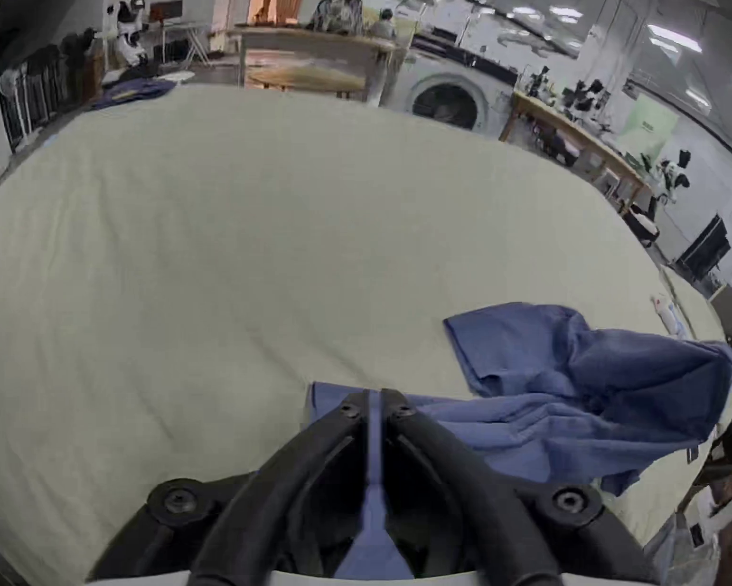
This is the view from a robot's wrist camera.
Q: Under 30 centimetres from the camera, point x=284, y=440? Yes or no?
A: yes
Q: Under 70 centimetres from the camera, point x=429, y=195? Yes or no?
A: yes
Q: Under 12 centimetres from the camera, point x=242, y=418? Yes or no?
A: no
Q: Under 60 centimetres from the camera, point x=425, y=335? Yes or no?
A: yes
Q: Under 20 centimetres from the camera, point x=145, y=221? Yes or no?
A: no
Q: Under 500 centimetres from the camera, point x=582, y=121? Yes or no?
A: yes
